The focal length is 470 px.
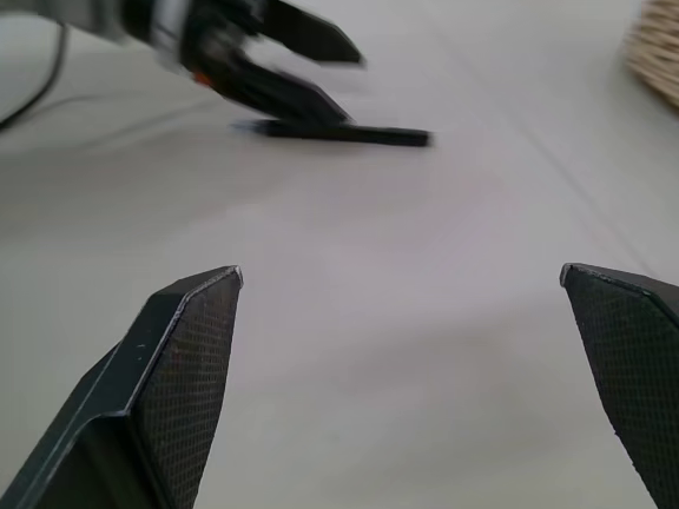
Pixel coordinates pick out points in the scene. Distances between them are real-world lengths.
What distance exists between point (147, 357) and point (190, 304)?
1.4 cm

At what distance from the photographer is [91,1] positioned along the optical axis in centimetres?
25.0

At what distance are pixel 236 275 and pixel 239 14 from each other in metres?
0.224

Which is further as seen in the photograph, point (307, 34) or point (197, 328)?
point (307, 34)

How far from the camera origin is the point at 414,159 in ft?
1.090

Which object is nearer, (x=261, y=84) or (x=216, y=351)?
(x=216, y=351)

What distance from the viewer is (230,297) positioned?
0.097m

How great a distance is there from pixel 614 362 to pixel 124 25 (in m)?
0.290

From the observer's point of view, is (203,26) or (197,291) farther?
(203,26)

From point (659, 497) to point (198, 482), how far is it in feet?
0.237

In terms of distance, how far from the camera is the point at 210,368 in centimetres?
8.2

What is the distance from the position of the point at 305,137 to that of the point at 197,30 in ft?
0.332

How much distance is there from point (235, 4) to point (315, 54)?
8.5 cm

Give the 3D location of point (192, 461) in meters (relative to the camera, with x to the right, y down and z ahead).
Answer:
(-0.023, 0.033, 0.072)

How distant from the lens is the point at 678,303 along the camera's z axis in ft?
0.238

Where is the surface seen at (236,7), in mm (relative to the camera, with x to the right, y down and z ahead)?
(-59, -142, 265)

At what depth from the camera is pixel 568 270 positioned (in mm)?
103

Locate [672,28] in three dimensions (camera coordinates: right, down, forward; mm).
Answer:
(250, -169, 351)

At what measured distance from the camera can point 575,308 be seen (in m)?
0.099

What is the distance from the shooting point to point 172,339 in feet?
0.222

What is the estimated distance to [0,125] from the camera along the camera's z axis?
317 millimetres
